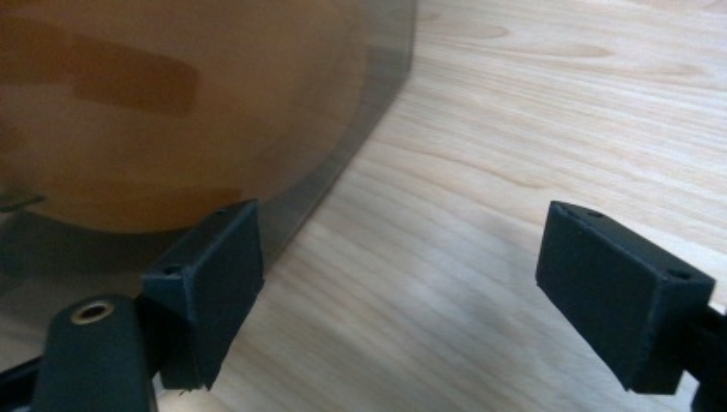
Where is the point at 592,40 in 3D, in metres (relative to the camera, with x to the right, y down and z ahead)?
(0.116, -0.084, 0.187)

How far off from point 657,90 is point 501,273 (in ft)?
0.39

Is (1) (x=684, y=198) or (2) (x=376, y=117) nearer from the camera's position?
(1) (x=684, y=198)

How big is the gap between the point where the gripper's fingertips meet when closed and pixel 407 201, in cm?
3.4

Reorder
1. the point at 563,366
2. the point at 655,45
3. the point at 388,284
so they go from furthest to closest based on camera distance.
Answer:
1. the point at 655,45
2. the point at 388,284
3. the point at 563,366

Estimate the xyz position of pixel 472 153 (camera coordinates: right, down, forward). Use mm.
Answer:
(45, -21, 154)

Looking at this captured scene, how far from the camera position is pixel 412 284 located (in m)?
0.12

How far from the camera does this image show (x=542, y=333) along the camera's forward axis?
111 mm

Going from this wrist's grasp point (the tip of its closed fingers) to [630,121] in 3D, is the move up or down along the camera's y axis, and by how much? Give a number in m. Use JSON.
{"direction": "up", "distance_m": 0.042}

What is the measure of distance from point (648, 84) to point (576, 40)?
0.141ft

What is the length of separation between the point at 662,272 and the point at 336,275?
91 millimetres

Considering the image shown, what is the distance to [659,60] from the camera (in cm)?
17.2

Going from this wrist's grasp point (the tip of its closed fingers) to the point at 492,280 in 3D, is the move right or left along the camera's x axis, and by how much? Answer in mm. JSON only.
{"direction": "right", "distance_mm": 34}

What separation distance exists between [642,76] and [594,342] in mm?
148

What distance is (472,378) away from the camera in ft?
0.35

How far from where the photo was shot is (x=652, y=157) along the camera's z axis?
5.59 inches

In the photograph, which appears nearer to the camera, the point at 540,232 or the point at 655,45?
the point at 540,232

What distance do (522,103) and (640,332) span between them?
0.12 meters

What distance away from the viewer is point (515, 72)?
0.18 meters

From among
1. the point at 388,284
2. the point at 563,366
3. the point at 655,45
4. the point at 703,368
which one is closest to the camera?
the point at 703,368

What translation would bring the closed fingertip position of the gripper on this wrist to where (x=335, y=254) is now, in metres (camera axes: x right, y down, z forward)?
(-0.019, 0.011, 0.022)

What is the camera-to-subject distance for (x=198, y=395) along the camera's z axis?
11.2 centimetres

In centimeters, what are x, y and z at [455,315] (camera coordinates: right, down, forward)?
(2.9, 3.4, 11.7)

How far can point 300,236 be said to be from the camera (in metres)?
0.14

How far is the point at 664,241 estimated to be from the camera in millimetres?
122

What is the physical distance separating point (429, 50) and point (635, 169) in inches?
4.45
